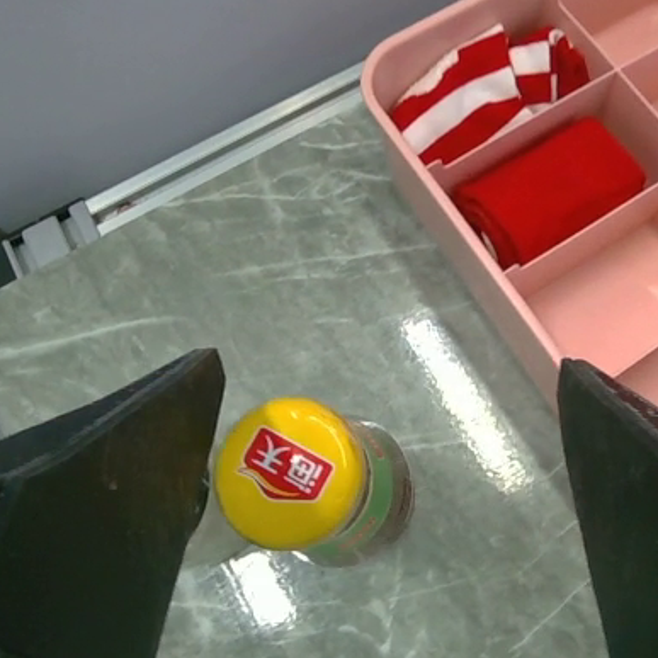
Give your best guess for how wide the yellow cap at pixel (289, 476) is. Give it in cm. roughly 3.2 centimeters
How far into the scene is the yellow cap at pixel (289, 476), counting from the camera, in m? roughly 0.143 meters
